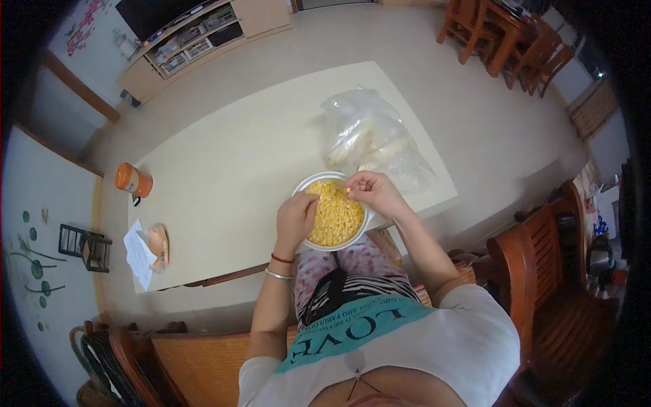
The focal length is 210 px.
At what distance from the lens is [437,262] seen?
350mm

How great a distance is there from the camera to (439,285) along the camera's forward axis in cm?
34.6

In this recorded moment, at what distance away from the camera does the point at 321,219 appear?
47.5 cm

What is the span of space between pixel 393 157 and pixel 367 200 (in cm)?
21.3

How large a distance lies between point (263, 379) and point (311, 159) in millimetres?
537

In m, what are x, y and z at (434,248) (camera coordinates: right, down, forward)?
(0.226, 0.073, 0.354)

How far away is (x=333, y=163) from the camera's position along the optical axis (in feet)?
1.736

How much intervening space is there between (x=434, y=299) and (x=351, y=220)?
0.858 feet

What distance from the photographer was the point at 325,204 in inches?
19.24

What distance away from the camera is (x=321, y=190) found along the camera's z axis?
493 millimetres

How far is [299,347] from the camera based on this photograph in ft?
0.897

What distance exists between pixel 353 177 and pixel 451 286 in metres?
0.301

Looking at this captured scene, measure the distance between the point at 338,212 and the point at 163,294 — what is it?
4.704ft

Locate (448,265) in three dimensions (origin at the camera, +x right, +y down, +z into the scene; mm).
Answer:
(262, 109, 348)

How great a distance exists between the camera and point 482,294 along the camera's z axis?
8.39 inches

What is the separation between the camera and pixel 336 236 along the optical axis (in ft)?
1.502

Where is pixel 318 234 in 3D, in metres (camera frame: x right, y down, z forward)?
(0.002, 0.052, 0.458)
